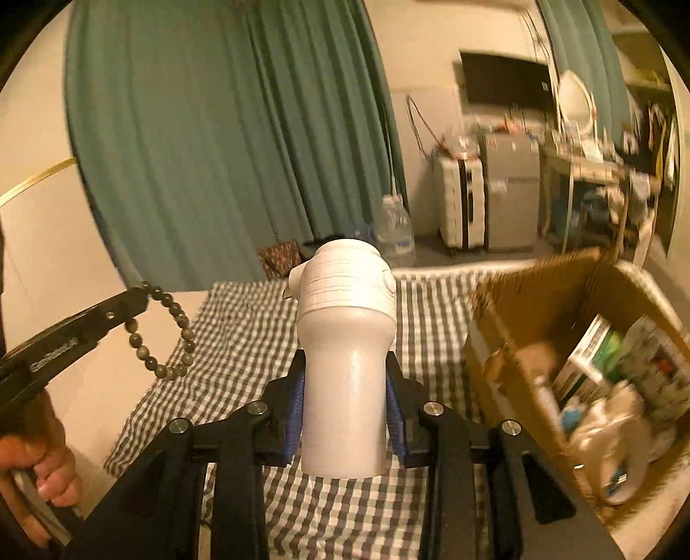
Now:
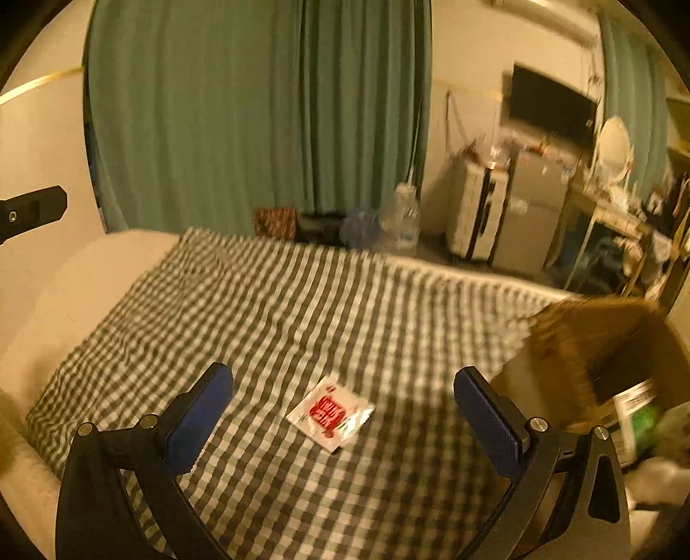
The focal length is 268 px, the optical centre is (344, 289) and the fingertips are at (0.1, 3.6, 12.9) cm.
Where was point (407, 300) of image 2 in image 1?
[399, 302]
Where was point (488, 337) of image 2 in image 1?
[467, 314]
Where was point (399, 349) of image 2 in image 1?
[399, 339]
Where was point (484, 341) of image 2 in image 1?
[464, 319]
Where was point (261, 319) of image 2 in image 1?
[293, 341]
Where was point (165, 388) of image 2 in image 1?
[231, 408]
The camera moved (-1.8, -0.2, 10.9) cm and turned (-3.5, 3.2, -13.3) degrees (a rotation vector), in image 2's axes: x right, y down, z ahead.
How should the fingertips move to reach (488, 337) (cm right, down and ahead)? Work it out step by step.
Match in image 1: (467, 314)
Lens distortion: too large to triangulate
Estimated depth ≈ 30.0 cm
Right of the camera ≈ 18.3 cm
Down from the camera ≈ 6.1 cm
From the fingertips = (right, down, depth) - fingertips = (18.3, 6.1, 30.0) - (0.1, 3.6, 12.9) = (18.2, 2.5, 17.1) cm
Between the fingers? no
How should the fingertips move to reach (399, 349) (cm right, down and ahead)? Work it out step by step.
Match in image 1: (399, 339)
Lens distortion: small
With the camera's turn undone = (399, 339) rotated by (3.5, -3.2, 13.3) degrees = (372, 331)
Disparity in x = 372 - 399 = -27 px
Pixels from centre = 372 - 344 = 28 px
Depth = (focal length × move right - pixels from centre × move ahead) / disparity = (268 × (-1.8) - 28 × 10.9) / (-27) = (-482.4 - 305.2) / (-27) = -787.6 / (-27) = 29.2 cm
Right of the camera ≈ 6.1 cm
Down from the camera ≈ 6.8 cm
From the fingertips = (right, down, depth) - fingertips = (6.1, 6.8, 29.2) - (0.1, 3.6, 12.9) = (6.0, 3.2, 16.3) cm
Between the fingers? no
